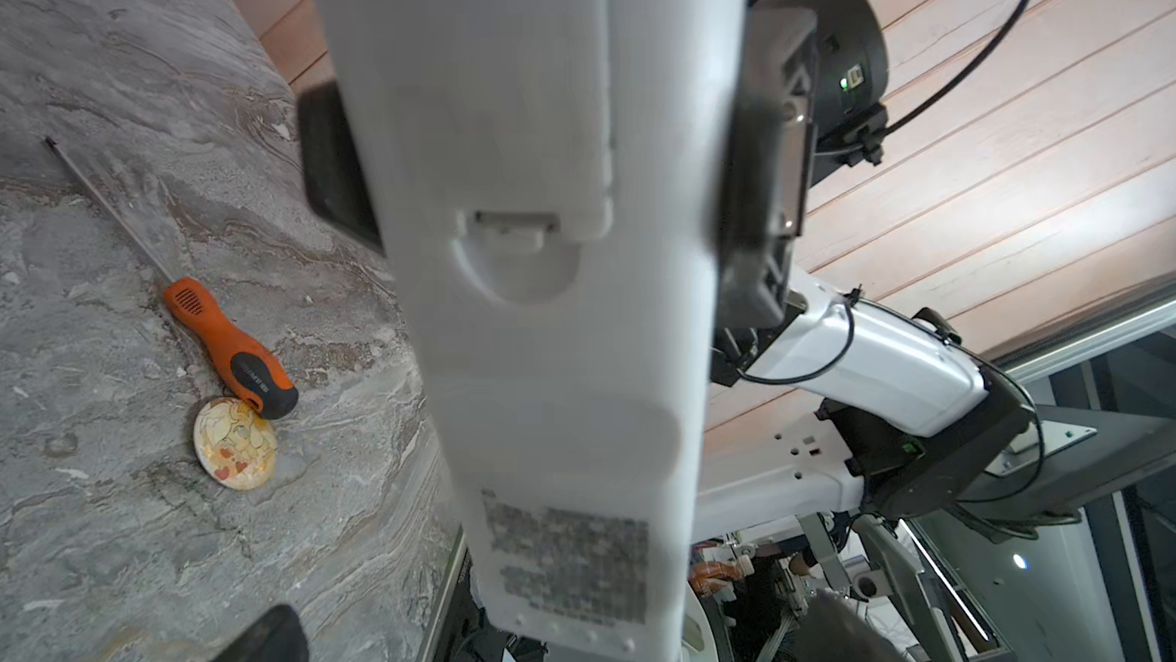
The round disc — how wide is it in reality?
Answer: 2.0 in
Of the battery cover and the round disc, which lies nearer to the camera?
Answer: The battery cover
How far is the orange-handled screwdriver seen at column 225, row 348 to the battery cover seen at column 492, row 63?
Answer: 13.4 in
